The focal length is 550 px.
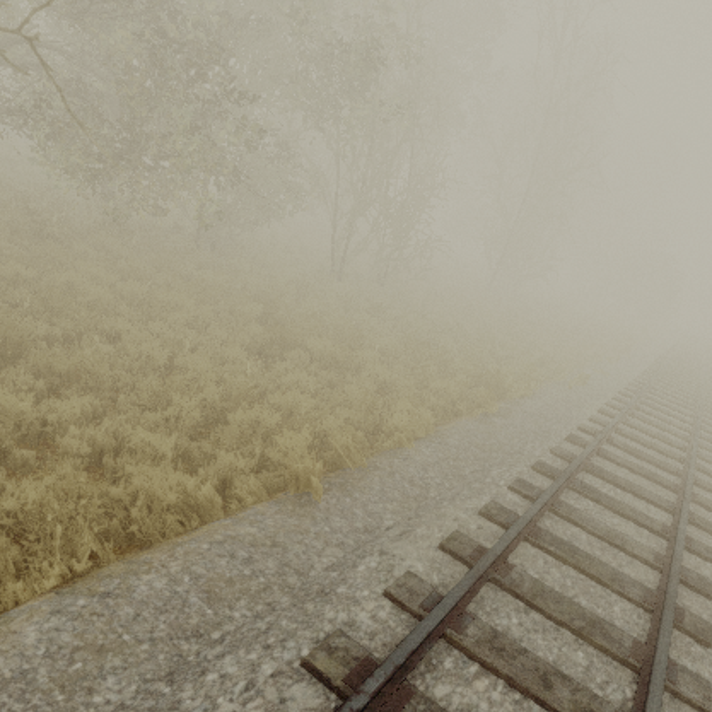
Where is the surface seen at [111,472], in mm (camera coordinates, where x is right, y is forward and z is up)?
(-2419, 5614, -1204)

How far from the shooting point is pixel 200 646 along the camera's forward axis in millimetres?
3419

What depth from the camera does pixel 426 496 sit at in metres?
6.10

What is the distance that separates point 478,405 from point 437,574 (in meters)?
6.17

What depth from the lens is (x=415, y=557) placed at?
4.67m

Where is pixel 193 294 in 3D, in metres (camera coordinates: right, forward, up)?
(-3.16, 11.45, 1.12)

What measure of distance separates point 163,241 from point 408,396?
9.77 metres

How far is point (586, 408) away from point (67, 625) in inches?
417

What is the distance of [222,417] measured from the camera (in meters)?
7.14

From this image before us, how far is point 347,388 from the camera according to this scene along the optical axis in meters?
8.90

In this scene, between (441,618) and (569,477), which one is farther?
(569,477)

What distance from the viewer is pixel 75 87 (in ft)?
45.8

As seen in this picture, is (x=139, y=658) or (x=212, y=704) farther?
(x=139, y=658)

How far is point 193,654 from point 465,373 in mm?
9297

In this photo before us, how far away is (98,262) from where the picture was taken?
11630mm

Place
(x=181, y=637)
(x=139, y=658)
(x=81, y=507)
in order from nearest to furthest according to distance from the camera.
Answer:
(x=139, y=658) < (x=181, y=637) < (x=81, y=507)

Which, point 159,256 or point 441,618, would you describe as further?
point 159,256

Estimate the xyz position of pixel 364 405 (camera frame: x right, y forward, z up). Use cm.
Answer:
(16, 830, -80)

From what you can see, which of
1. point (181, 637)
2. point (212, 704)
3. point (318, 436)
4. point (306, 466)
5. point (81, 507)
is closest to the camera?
point (212, 704)

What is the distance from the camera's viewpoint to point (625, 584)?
503 centimetres

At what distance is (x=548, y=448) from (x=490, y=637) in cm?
502
